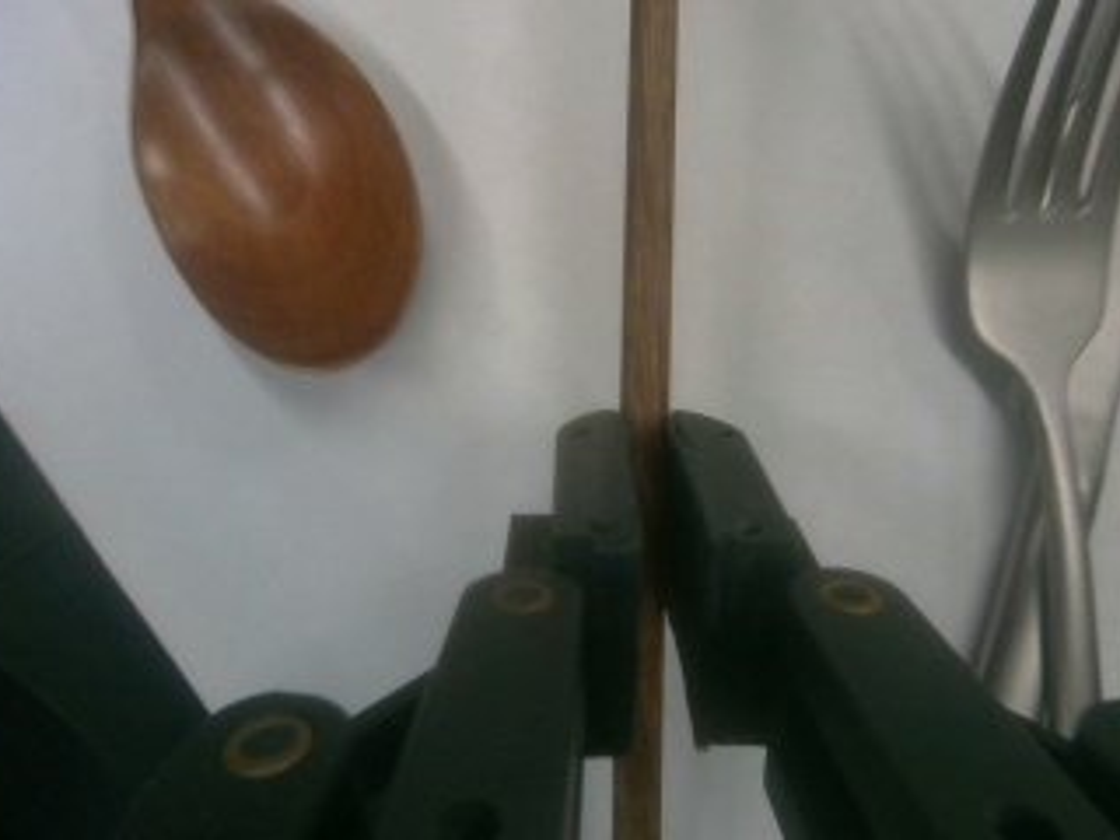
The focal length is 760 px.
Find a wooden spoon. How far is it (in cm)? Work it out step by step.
Location: (271, 173)
Opposite edges: (141, 183), (411, 183)
Span in pixels = 411 − 141 = 270 px
Actual span ≈ 4.1 cm
Distance from the camera = focal length × actual span ÷ span in pixels = 760 × 4.1 ÷ 270 = 11.5 cm
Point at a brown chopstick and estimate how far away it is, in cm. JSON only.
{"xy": [649, 211], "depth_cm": 8.6}
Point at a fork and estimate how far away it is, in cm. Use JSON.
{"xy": [1062, 264], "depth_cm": 12.2}
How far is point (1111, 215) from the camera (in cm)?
12.2
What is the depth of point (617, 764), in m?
0.092
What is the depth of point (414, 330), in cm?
13.4
